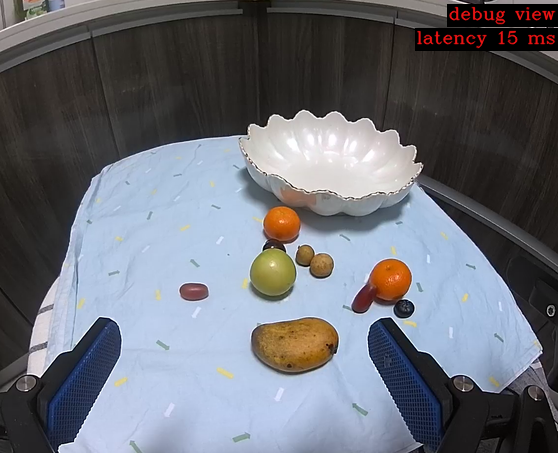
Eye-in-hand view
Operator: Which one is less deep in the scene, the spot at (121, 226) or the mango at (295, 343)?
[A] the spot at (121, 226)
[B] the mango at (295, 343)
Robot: [B] the mango at (295, 343)
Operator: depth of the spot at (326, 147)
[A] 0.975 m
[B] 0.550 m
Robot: [B] 0.550 m
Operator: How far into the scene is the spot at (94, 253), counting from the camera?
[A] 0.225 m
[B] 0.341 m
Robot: [B] 0.341 m
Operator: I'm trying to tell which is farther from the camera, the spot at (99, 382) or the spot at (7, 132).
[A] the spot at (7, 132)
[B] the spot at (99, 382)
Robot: [A] the spot at (7, 132)
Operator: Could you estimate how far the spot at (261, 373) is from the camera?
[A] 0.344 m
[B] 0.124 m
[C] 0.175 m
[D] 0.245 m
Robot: [D] 0.245 m
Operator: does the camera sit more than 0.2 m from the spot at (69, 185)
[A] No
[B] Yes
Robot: [B] Yes
